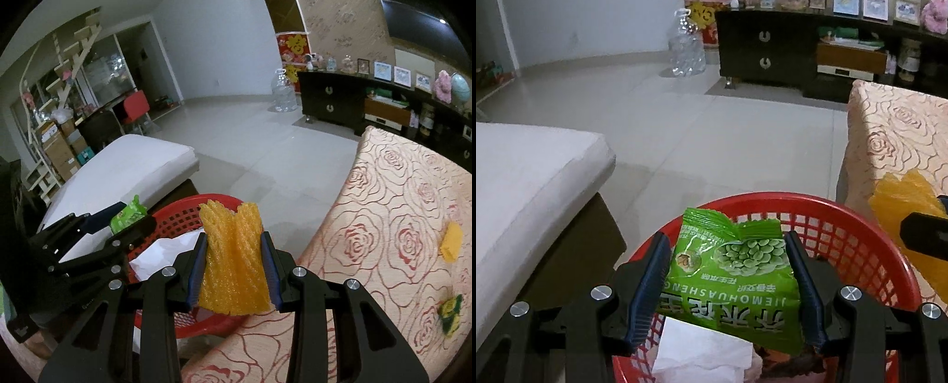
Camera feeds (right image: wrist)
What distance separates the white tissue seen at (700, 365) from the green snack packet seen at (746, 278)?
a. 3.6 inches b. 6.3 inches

a

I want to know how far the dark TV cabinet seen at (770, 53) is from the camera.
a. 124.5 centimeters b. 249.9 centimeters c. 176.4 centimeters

a

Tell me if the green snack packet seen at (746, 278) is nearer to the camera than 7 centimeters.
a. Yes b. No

b

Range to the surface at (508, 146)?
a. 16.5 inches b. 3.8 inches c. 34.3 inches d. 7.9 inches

a

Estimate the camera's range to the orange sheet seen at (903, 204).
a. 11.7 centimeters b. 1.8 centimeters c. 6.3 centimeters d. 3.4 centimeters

a

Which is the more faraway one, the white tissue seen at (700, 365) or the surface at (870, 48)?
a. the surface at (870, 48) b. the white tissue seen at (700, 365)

a

